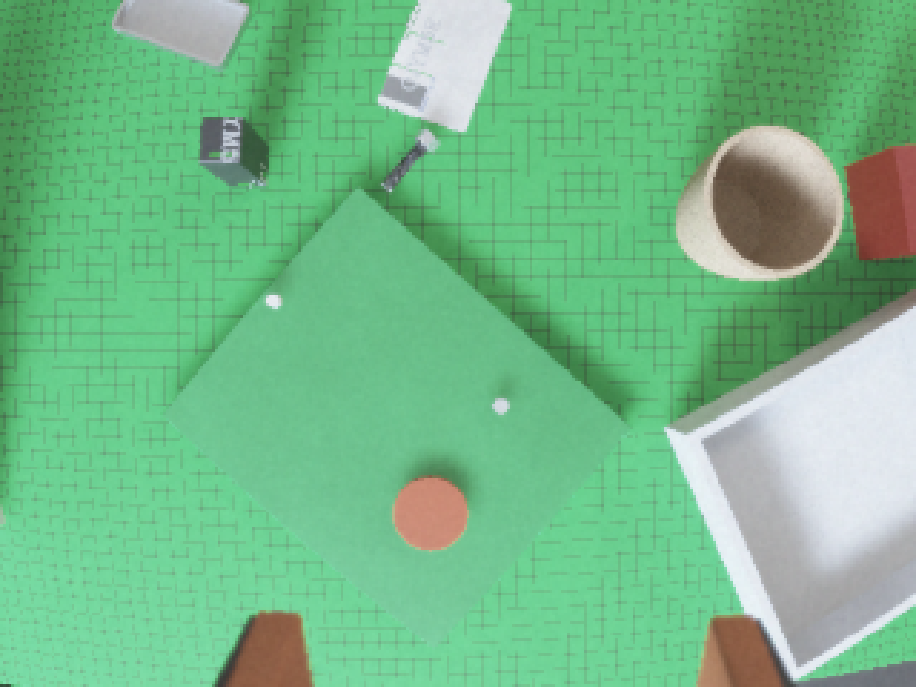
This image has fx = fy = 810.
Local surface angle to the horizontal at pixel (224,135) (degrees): 2
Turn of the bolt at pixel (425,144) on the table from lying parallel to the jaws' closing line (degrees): 51
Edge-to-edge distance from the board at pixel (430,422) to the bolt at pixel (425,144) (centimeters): 1
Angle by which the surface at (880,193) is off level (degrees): 90
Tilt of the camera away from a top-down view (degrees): 1
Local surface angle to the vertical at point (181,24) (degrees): 90
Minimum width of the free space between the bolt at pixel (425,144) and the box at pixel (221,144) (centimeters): 7
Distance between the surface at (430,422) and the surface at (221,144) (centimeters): 18
